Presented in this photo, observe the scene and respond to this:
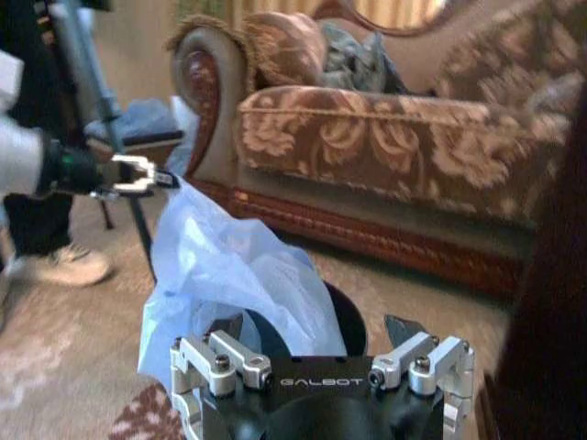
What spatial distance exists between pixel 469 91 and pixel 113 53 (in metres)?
2.408

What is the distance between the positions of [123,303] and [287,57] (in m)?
0.814

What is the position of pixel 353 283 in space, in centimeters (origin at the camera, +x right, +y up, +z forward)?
(19.4, -14.7, 101.7)

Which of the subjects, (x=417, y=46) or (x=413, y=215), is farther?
(x=417, y=46)

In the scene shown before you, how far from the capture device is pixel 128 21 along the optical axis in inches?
92.05

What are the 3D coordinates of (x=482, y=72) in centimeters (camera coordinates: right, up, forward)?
(77.8, 48.1, 123.6)

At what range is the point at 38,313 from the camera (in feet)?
2.601

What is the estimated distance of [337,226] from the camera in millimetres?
1029

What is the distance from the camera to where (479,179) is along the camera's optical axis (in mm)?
783

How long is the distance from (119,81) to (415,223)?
2383 mm

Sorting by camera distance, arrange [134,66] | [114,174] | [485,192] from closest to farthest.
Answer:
[114,174] → [485,192] → [134,66]

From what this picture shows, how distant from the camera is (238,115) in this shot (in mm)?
1041

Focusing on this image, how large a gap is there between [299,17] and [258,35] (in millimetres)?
334

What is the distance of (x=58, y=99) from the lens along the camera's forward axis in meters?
0.787

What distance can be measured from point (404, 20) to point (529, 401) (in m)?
2.073

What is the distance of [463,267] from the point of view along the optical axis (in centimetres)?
91.1

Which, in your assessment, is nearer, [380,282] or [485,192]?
[485,192]

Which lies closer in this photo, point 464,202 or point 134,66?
point 464,202

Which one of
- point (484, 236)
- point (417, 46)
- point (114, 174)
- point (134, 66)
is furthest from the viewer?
point (134, 66)

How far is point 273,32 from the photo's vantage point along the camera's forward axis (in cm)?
108.0

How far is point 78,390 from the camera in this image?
0.626 meters

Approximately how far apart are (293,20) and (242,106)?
39.4 centimetres

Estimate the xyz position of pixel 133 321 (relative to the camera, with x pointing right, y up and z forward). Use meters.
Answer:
(-0.445, -0.195, 0.808)
